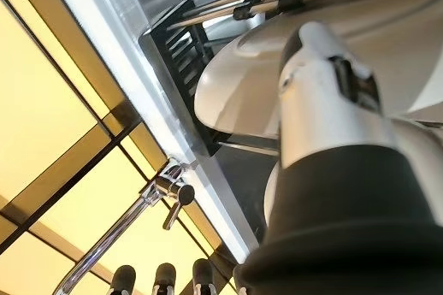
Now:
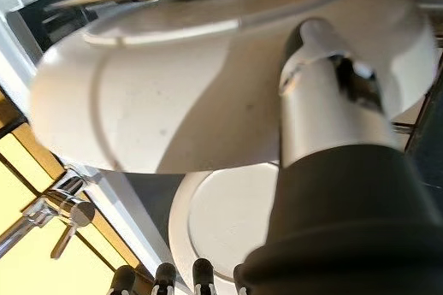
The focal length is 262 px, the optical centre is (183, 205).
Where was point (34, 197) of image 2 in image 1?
[146, 182]
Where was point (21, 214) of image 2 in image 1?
[139, 195]
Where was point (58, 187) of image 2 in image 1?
[164, 173]
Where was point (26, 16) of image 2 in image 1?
[156, 38]
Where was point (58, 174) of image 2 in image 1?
[162, 163]
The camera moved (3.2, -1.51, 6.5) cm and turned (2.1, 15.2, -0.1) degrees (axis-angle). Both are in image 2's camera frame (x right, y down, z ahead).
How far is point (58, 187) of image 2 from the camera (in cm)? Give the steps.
Match in image 1: (164, 173)
Lens distortion: small
With the camera's turn undone = (164, 173) rotated by (-2.1, -15.2, 0.1) degrees = (91, 181)
Parallax in x = 91 - 58 = 33 px
Pixels from centre = 91 - 183 = -92 px
Depth = (focal length * move right - pixels from centre * move ahead) / parallax = (262 * 3.2 - (-92) * 6.5) / 33 = (838.4 - (-598)) / 33 = 1436.4 / 33 = 43.5 cm
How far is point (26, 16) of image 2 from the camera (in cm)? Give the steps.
Match in image 1: (156, 38)
Lens distortion: small
With the camera's turn undone = (156, 38) rotated by (-2.1, -15.2, 0.1) degrees = (84, 41)
Parallax in x = 84 - 26 = 58 px
Pixels from centre = 84 - 183 = -99 px
Depth = (focal length * move right - pixels from centre * move ahead) / parallax = (262 * 3.2 - (-99) * 6.5) / 58 = (838.4 - (-643.5)) / 58 = 1481.9 / 58 = 25.6 cm
